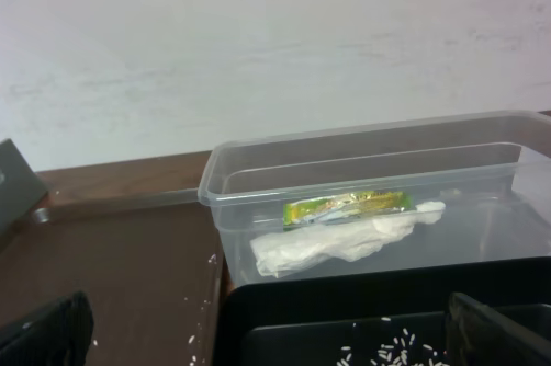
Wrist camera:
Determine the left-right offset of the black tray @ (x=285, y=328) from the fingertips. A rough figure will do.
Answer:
2 cm to the right
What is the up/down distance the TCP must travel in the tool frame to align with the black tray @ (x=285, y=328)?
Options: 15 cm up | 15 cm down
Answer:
15 cm down
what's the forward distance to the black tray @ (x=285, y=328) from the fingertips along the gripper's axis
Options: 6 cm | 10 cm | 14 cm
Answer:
14 cm
